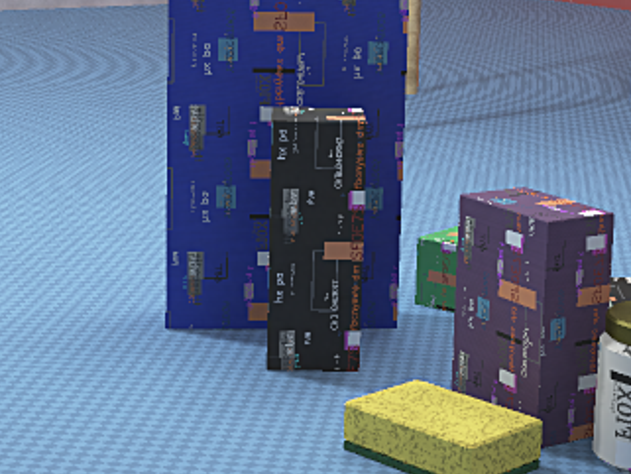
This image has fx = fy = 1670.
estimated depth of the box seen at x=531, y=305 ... 1.12 m
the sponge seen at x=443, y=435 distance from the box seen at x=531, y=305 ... 0.12 m
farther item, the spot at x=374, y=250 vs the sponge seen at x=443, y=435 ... the spot at x=374, y=250
